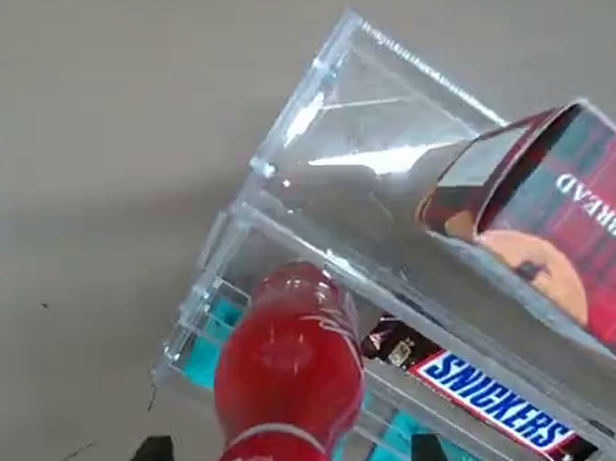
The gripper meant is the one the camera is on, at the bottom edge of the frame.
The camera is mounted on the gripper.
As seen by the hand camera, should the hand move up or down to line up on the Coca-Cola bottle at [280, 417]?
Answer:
The gripper should go up.
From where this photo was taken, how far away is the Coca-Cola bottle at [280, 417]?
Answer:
It's 13.0 cm away.
